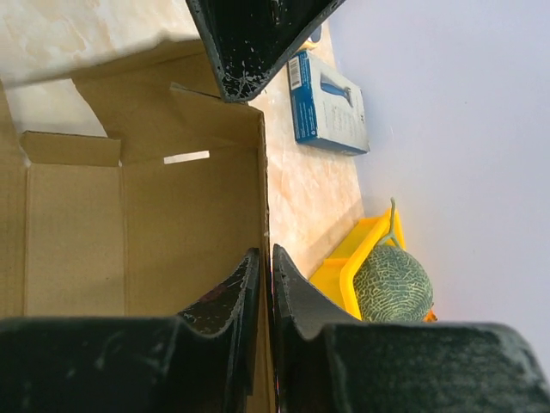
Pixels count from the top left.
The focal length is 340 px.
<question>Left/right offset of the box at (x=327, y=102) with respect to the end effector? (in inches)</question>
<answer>Right 3.0 in</answer>
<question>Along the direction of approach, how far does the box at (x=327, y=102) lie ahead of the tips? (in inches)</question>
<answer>12.5 in</answer>
